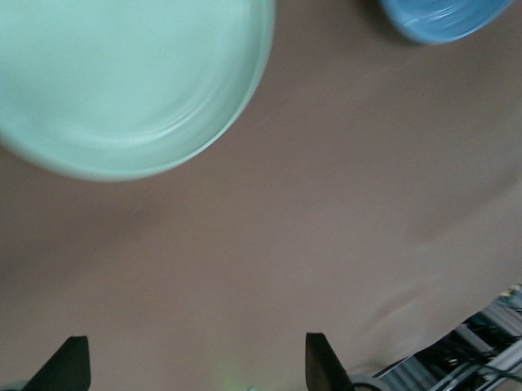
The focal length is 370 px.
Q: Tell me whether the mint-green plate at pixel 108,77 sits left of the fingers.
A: Yes
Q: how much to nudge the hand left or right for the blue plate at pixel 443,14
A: 8.1 inches right
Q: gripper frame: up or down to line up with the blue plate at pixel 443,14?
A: Up
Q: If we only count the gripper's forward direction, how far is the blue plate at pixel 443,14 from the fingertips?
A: Approximately 7.0 inches
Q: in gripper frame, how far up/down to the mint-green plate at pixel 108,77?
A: 5.6 inches up
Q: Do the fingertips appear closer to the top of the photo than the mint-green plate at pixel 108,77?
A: No
